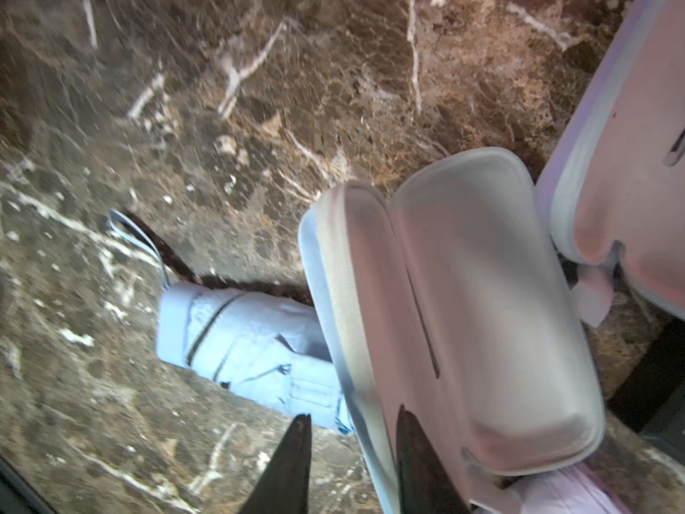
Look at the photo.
distance from camera to point (315, 97) (inches) = 7.7
point (229, 34) or point (512, 103) in front = point (512, 103)
viewer distance to point (341, 31) (inches) = 7.5
point (654, 428) camera depth (inches) = 5.9
point (256, 23) depth (inches) = 7.9
point (446, 97) depth estimate (inches) = 7.2
